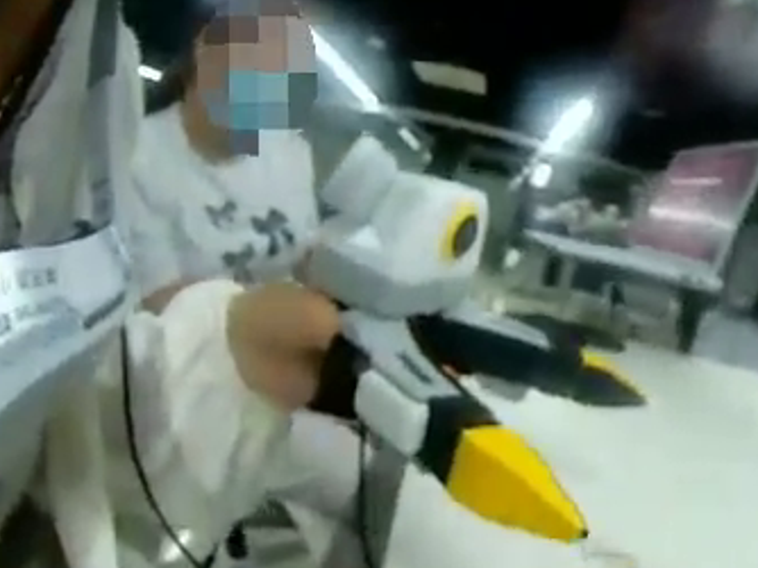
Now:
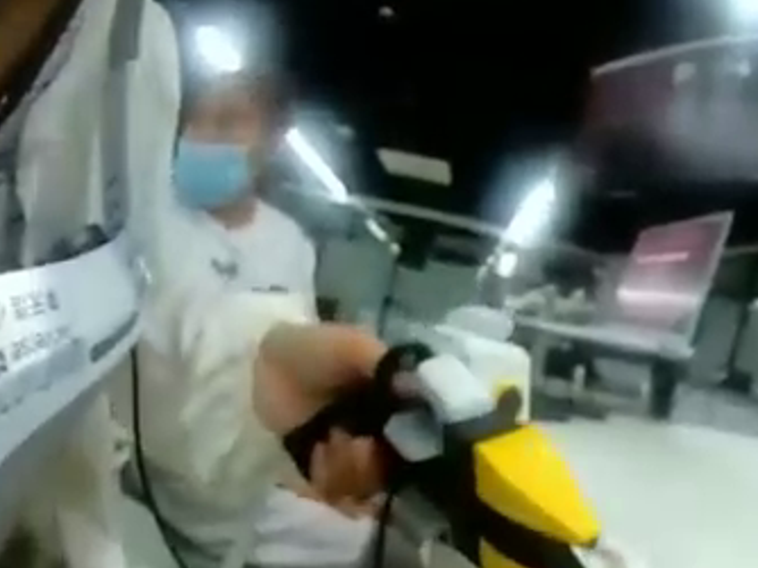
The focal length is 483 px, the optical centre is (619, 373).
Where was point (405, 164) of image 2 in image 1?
[439, 74]
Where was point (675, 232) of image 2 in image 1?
[713, 156]
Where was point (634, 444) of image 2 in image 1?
[650, 384]
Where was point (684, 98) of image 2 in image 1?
[730, 21]
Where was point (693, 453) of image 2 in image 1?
[710, 399]
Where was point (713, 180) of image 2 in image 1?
[757, 107]
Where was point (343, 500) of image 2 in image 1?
moved
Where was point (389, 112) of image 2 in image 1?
[423, 23]
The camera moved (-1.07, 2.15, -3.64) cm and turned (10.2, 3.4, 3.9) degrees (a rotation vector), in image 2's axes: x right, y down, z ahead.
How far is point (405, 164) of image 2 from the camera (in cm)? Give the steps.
In image 1: (439, 74)
Lens distortion: too large to triangulate
Depth ≈ 391.0 cm
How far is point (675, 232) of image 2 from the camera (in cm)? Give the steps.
In image 1: (713, 156)
Lens distortion: too large to triangulate
Depth ≈ 91.0 cm
